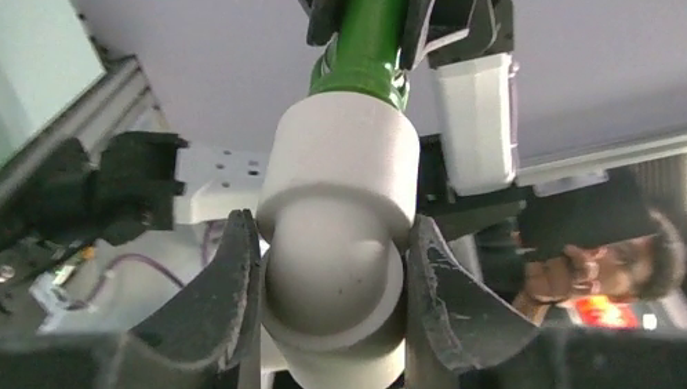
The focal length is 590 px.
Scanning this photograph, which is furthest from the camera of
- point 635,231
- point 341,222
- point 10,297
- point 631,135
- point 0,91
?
point 635,231

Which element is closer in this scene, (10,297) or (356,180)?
(356,180)

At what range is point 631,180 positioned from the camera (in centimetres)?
89.3

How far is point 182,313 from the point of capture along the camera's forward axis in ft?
0.280

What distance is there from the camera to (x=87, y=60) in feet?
2.300

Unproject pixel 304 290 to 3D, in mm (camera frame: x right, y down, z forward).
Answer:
(-8, 19, 120)

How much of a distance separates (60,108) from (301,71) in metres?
0.315

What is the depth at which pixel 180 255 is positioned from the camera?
2.713ft

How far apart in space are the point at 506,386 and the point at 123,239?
523mm

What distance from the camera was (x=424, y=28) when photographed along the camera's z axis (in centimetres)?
17.6

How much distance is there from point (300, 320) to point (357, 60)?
0.075 m

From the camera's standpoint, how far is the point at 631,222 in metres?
0.889

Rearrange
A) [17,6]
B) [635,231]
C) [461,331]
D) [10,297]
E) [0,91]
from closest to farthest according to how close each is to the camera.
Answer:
1. [461,331]
2. [10,297]
3. [0,91]
4. [17,6]
5. [635,231]

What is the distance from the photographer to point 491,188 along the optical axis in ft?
1.698

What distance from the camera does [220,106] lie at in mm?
849

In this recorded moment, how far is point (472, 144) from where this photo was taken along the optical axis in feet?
1.531

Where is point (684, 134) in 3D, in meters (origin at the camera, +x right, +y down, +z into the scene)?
(0.477, -0.084, 0.809)

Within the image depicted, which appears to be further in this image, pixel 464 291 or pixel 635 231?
pixel 635 231

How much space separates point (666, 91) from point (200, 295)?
84.5 cm

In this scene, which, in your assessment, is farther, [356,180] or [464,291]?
[356,180]

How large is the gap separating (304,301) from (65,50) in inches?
25.43

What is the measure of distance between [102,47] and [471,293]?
818 mm

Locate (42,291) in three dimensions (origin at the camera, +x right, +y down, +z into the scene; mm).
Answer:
(-273, 87, 549)
